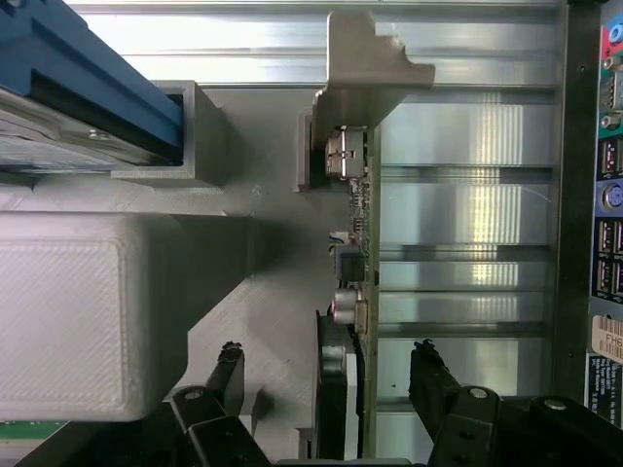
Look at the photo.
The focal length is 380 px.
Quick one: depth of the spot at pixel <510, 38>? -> 187 millimetres.
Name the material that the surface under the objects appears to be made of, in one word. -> Metal
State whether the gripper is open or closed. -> It is open.
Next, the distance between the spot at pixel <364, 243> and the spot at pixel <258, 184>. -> 87 millimetres.
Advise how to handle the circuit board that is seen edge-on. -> Hold it by its edges or metal bracket and avoid touching the components.
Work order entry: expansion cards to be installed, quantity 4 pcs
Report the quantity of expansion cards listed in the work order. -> The work order lists 4 pcs of expansion cards.
